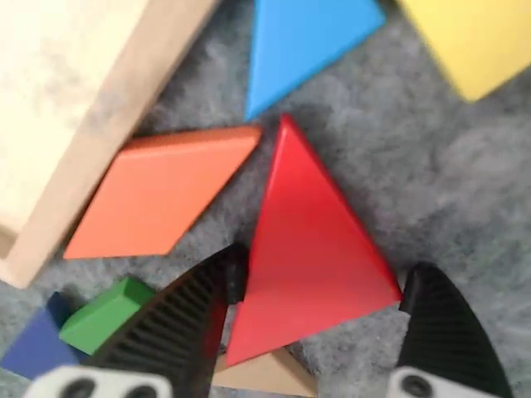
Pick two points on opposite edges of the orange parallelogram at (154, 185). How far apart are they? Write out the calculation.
Actual size ≈ 2.5 cm
Edge pixels: (116, 154), (195, 220)
Apparent size = √((195 - 116)² + (220 - 154)²) = 103 px
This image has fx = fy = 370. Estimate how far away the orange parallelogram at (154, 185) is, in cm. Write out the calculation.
Distance from the camera = focal length × actual size / apparent size = 370 × 2.5 / 103 = 9.0 cm
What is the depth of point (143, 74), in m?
0.08
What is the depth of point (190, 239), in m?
0.11
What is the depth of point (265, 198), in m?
0.10
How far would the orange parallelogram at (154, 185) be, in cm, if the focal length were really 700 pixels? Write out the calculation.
Distance from the camera = focal length × actual size / apparent size = 700 × 2.5 / 103 = 17.0 cm
